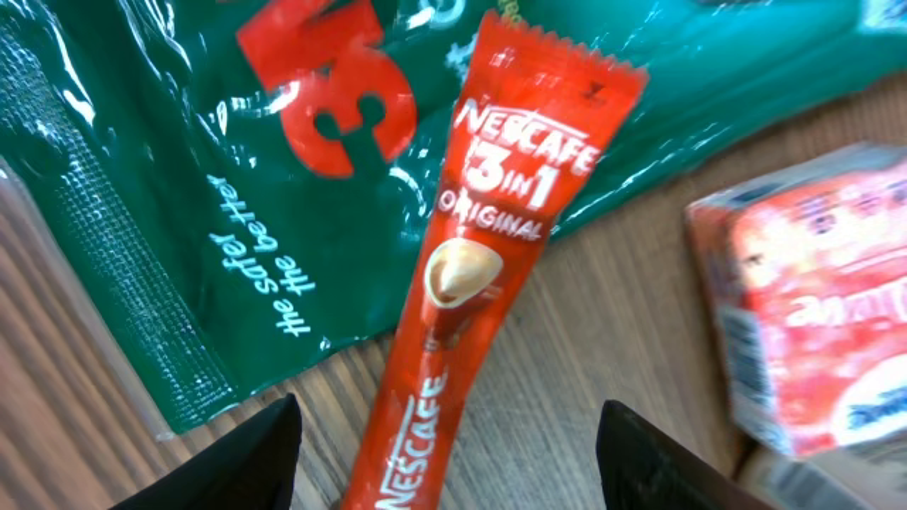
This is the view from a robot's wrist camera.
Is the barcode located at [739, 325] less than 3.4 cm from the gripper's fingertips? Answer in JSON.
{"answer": false}

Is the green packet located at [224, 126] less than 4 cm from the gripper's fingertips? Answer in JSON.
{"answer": false}

